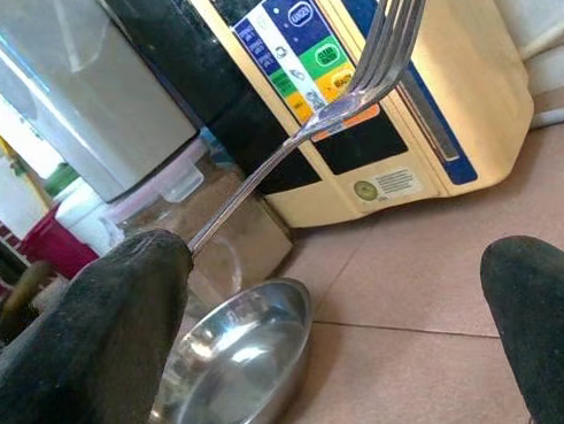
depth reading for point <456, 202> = 341 mm.
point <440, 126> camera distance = 283 mm.
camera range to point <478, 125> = 280 mm.
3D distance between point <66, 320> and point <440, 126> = 263 mm.
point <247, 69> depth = 337 mm.
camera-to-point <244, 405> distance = 316 mm.
